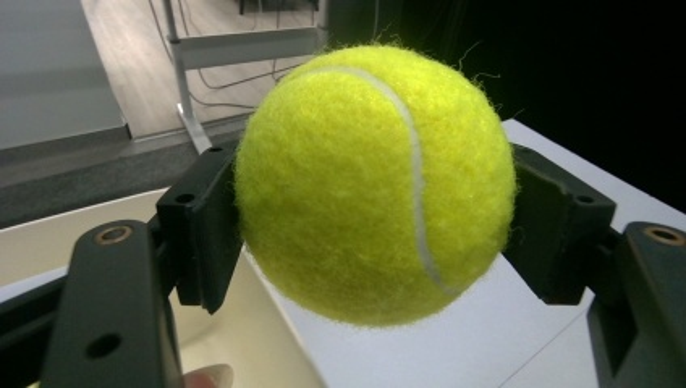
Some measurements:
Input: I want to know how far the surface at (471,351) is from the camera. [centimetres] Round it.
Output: Around 31 cm.
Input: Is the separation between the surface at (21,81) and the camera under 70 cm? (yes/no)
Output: no
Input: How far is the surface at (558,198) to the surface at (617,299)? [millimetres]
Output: 24 mm
